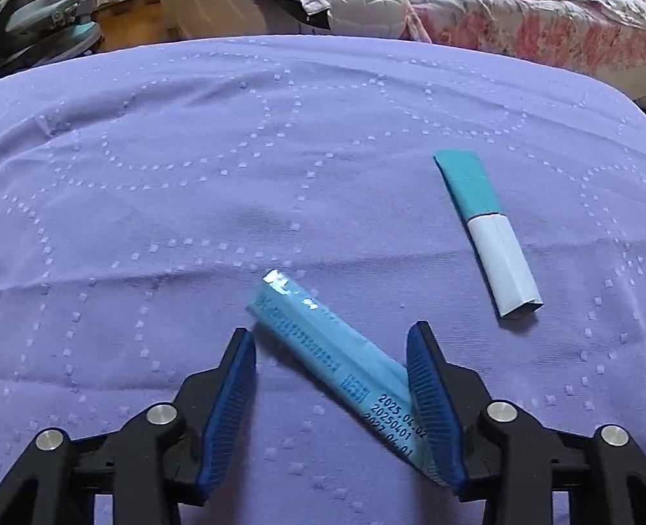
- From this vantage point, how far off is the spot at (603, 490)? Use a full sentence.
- In camera coordinates, the spot at (603, 490) has a depth of 5.0 centimetres.
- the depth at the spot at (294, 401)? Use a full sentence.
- The camera's distance to the spot at (294, 401) comes out to 12.2 centimetres.
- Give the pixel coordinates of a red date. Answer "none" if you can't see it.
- none
